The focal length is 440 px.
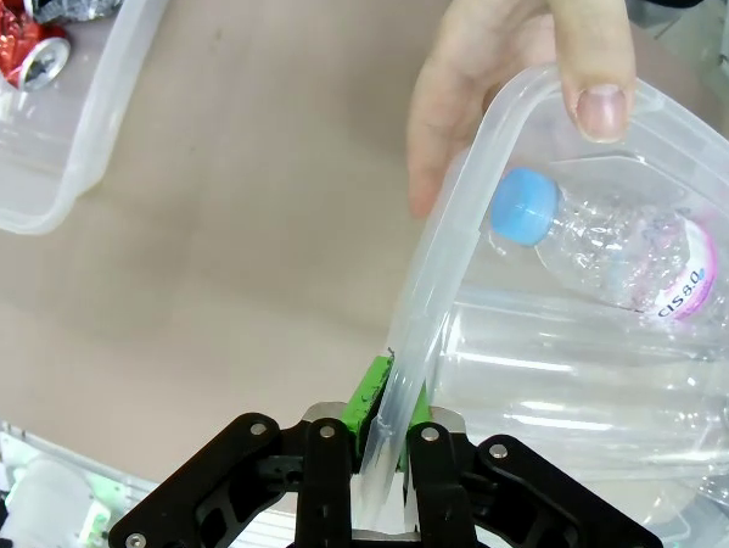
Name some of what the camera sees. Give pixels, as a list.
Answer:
- blue cap [523, 207]
- pink-and-white label [683, 283]

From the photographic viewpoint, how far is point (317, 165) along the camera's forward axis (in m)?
0.327

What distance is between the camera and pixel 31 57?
0.753 feet

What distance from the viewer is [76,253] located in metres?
0.320

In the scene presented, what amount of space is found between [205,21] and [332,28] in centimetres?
9.9

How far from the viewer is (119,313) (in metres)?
0.341

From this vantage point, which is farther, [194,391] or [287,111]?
[194,391]

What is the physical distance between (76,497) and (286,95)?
642 millimetres

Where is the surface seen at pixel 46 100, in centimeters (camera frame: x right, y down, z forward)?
(-26.3, -14.4, 27.8)

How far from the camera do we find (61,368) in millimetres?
348

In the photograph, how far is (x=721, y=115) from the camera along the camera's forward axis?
352 mm

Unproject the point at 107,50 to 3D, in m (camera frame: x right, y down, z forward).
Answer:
(-0.144, -0.126, 0.196)

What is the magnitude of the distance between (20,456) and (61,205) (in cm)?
58.5

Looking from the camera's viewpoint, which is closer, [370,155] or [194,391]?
[370,155]

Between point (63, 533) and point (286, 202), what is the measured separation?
1.898 ft

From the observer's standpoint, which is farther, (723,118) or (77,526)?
(77,526)

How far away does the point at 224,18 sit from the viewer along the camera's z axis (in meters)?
0.284

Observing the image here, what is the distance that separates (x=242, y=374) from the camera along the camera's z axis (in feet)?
1.216
